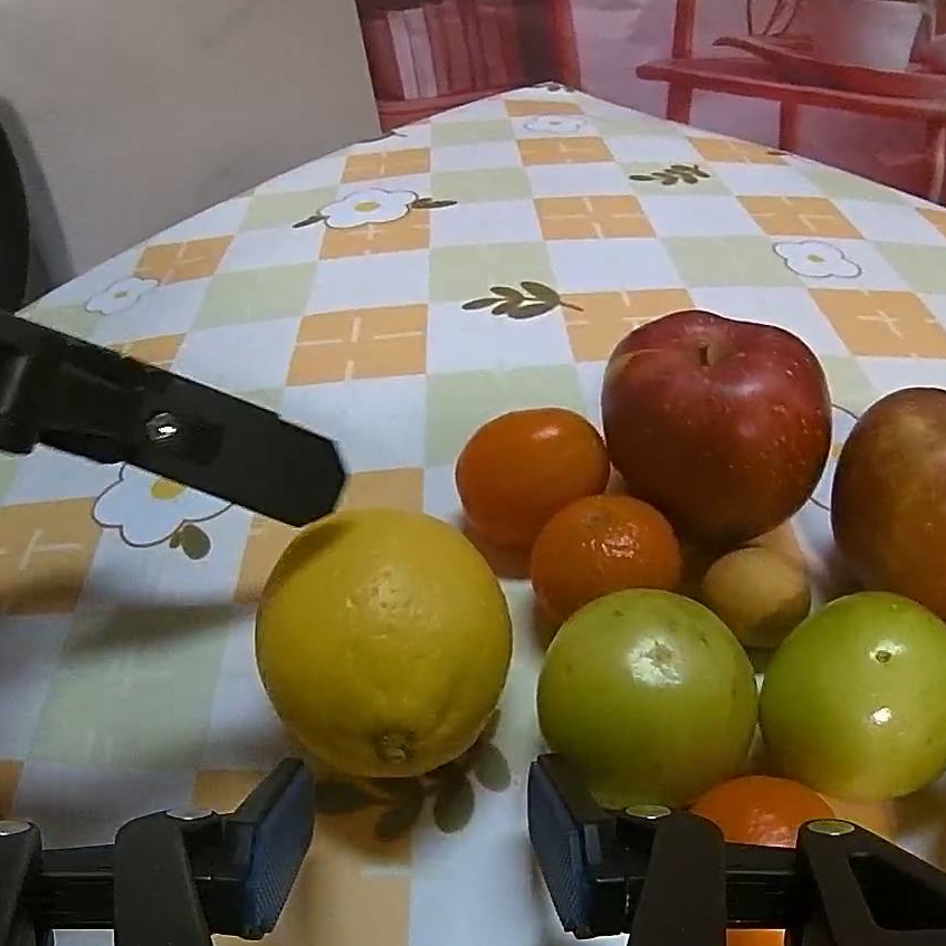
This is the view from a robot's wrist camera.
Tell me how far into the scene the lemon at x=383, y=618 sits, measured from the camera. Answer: 15.0 cm
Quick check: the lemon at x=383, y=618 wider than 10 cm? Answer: no
